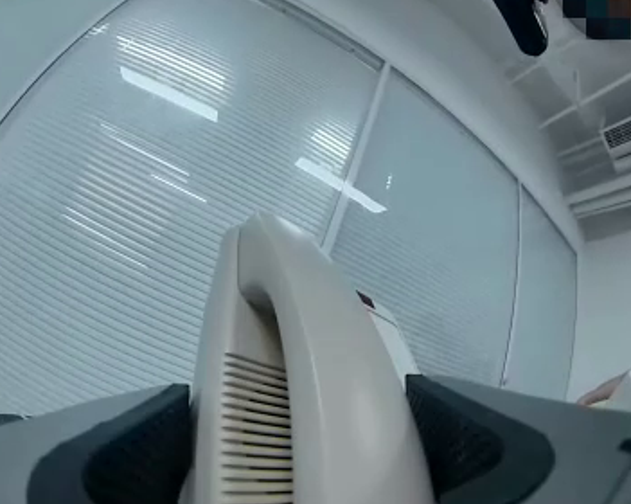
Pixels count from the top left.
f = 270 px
<question>What's farther from the viewpoint: pixel 479,263 or pixel 53,139?</question>
<answer>pixel 479,263</answer>
<question>What's the distance to pixel 439,198 from the camera position?</question>
<answer>1060 mm</answer>
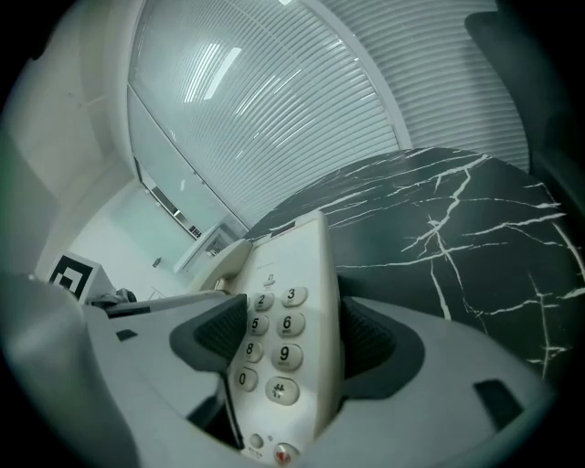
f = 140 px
<question>What's farther from the viewpoint: pixel 348,214 or the keypad at 273,346?</question>
<answer>pixel 348,214</answer>
<question>What's the distance to pixel 237,154 from the camera position?</question>
<answer>599 mm</answer>
